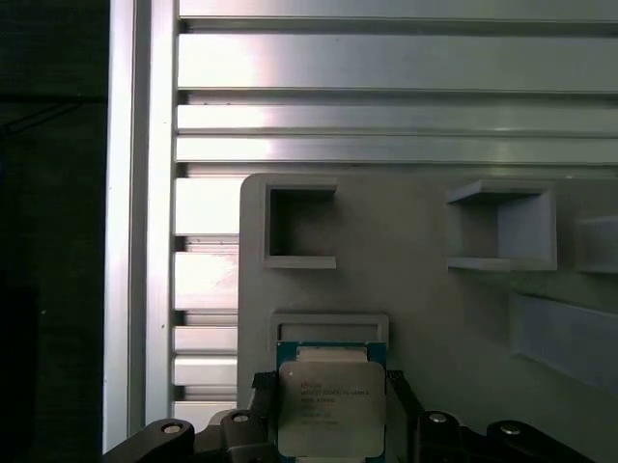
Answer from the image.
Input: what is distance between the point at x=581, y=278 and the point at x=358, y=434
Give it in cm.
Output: approx. 14.6cm
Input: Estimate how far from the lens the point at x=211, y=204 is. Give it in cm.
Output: approx. 20.7cm
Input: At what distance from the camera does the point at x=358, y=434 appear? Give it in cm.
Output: approx. 15.0cm
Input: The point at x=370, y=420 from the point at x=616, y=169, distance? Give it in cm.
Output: approx. 19.2cm
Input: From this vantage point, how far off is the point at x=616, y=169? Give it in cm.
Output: approx. 20.9cm
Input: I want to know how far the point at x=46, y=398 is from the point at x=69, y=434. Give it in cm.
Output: approx. 11.3cm
